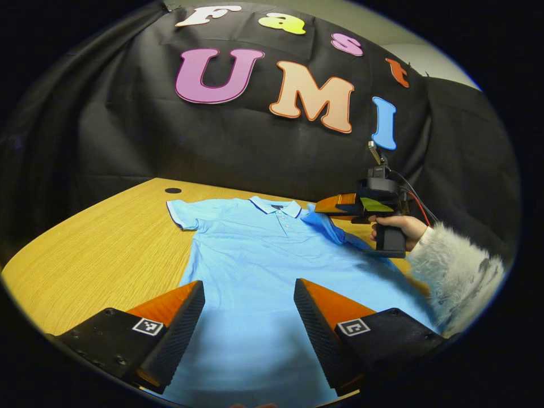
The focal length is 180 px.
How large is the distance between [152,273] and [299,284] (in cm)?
18.4

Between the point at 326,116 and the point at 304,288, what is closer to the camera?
the point at 304,288

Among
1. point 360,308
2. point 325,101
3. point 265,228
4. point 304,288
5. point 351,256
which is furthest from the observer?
point 325,101

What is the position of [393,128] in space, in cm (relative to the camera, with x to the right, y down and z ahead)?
(57.6, -39.5, 63.1)

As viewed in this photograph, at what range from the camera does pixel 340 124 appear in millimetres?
593

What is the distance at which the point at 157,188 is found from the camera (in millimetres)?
488

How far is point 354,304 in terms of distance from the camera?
0.314ft

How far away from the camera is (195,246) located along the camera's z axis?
0.267 meters

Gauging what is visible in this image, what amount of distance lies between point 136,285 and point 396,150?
989 mm

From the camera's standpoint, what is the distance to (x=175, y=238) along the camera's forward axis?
0.273 meters

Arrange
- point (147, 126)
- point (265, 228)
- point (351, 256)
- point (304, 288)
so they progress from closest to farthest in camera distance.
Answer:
point (304, 288)
point (351, 256)
point (265, 228)
point (147, 126)

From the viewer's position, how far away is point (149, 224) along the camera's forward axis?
0.289 m

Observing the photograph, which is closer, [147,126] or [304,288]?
[304,288]

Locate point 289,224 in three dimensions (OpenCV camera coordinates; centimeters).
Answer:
(4.1, 5.3, 42.2)

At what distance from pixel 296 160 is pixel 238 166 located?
206 mm

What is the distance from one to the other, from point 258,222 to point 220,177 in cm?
30.7

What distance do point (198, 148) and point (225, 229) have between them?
387mm

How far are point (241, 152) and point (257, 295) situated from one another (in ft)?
1.707

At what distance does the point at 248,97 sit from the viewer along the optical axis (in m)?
0.514

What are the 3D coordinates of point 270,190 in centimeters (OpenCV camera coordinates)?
(-0.7, -5.5, 66.0)

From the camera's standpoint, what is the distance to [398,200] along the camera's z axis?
0.243 metres

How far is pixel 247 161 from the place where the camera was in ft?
1.986

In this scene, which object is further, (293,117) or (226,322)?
(293,117)
